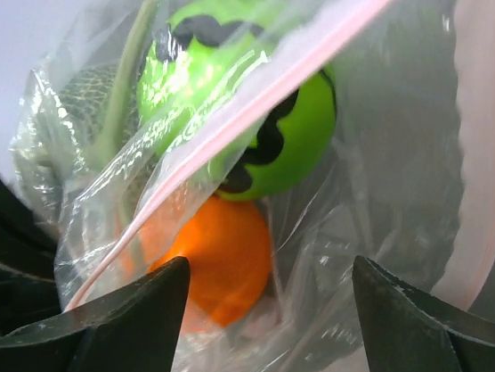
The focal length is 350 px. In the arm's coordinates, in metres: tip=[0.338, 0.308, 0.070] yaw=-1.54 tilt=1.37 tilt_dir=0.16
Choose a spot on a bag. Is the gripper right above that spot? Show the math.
Bag: pixel (385, 214)
Where the gripper would land: (325, 291)
Offset right in the image ~ 0.038 m
Offset up in the image ~ 0.036 m
Image right, in the arm's axes = (cos(yaw), sin(yaw)) = (cos(-1.54), sin(-1.54)) = (0.031, -1.000)
Image up, in the arm's axes = (-sin(yaw), cos(yaw)) = (1.000, 0.031)
Move = offset right * image right + offset up * image up = 0.038 * (0.031, -1.000) + 0.036 * (1.000, 0.031) = (0.037, -0.037) m
Target = tip + move = (0.338, 0.308) + (0.037, -0.037) = (0.375, 0.271) m
Distance to move = sqrt(0.037**2 + (-0.037)**2) = 0.052 m
Lined up (within 0.02 m)? 0.052 >= 0.02, so no
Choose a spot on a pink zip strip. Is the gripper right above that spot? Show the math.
Pink zip strip: pixel (484, 152)
Where the gripper would land: (325, 291)
Offset right in the image ~ 0.091 m
Offset up in the image ~ 0.055 m
Image right, in the arm's axes = (cos(yaw), sin(yaw)) = (cos(-1.54), sin(-1.54)) = (0.031, -1.000)
Image up, in the arm's axes = (-sin(yaw), cos(yaw)) = (1.000, 0.031)
Move = offset right * image right + offset up * image up = 0.091 * (0.031, -1.000) + 0.055 * (1.000, 0.031) = (0.058, -0.089) m
Target = tip + move = (0.338, 0.308) + (0.058, -0.089) = (0.396, 0.219) m
Distance to move = sqrt(0.058**2 + (-0.089)**2) = 0.106 m
Lined up (within 0.02 m)? 0.106 >= 0.02, so no
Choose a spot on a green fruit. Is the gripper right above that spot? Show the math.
Green fruit: pixel (304, 132)
Where the gripper would land: (325, 291)
Offset right in the image ~ 0.029 m, ignoring height (the point only appears left of the landing spot because of the viewpoint)
Offset up in the image ~ 0.044 m
Image right, in the arm's axes = (cos(yaw), sin(yaw)) = (cos(-1.54), sin(-1.54)) = (0.031, -1.000)
Image up, in the arm's axes = (-sin(yaw), cos(yaw)) = (1.000, 0.031)
Move = offset right * image right + offset up * image up = 0.029 * (0.031, -1.000) + 0.044 * (1.000, 0.031) = (0.045, -0.028) m
Target = tip + move = (0.338, 0.308) + (0.045, -0.028) = (0.383, 0.280) m
Distance to move = sqrt(0.045**2 + (-0.028)**2) = 0.053 m
Lined up (within 0.02 m)? 0.053 >= 0.02, so no
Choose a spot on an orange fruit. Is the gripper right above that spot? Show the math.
Orange fruit: pixel (217, 260)
Where the gripper would land: (325, 291)
Offset right in the image ~ -0.025 m
Offset up in the image ~ 0.006 m
Image right, in the arm's axes = (cos(yaw), sin(yaw)) = (cos(-1.54), sin(-1.54)) = (0.031, -1.000)
Image up, in the arm's axes = (-sin(yaw), cos(yaw)) = (1.000, 0.031)
Move = offset right * image right + offset up * image up = -0.025 * (0.031, -1.000) + 0.006 * (1.000, 0.031) = (0.005, 0.025) m
Target = tip + move = (0.338, 0.308) + (0.005, 0.025) = (0.343, 0.333) m
Distance to move = sqrt(0.005**2 + 0.025**2) = 0.025 m
Lined up (within 0.02 m)? 0.025 >= 0.02, so no
